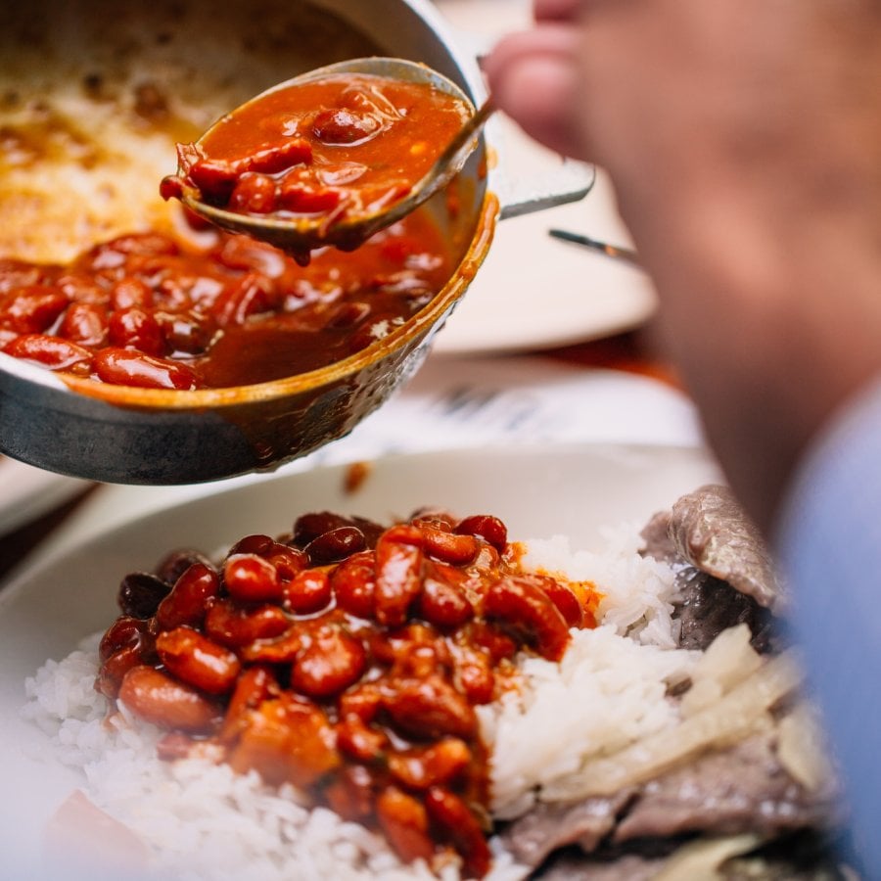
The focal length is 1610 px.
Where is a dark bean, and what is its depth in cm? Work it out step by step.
Position in the image: (336, 545)
Endpoints: (308, 555), (363, 534)
Size in pixels = √((363 − 308)² + (555 − 534)²) = 59 px
Actual size ≈ 1.5 cm
Depth = focal length × actual size ÷ size in pixels = 1610 × 1.5 ÷ 59 = 40.9 cm
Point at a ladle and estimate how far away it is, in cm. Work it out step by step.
Position in the image: (367, 222)
Endpoints: (232, 231), (490, 99)
Size in pixels = √((490 − 232)² + (231 − 99)²) = 290 px
Actual size ≈ 6.7 cm
Depth = focal length × actual size ÷ size in pixels = 1610 × 6.7 ÷ 290 = 37.2 cm
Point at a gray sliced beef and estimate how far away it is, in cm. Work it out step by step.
Position in the image: (680, 807)
Endpoints: (501, 836), (830, 792)
Size in pixels = √((830 − 501)² + (836 − 792)²) = 332 px
Actual size ≈ 7.0 cm
Depth = focal length × actual size ÷ size in pixels = 1610 × 7.0 ÷ 332 = 33.9 cm
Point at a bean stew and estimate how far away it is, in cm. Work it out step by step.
Position in the image: (347, 664)
Endpoints: (100, 648), (558, 656)
Size in pixels = √((558 − 100)² + (656 − 648)²) = 458 px
Actual size ≈ 10.4 cm
Depth = focal length × actual size ÷ size in pixels = 1610 × 10.4 ÷ 458 = 36.6 cm
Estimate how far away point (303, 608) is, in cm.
37.0
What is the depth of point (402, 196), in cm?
36.7
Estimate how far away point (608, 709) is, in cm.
36.5
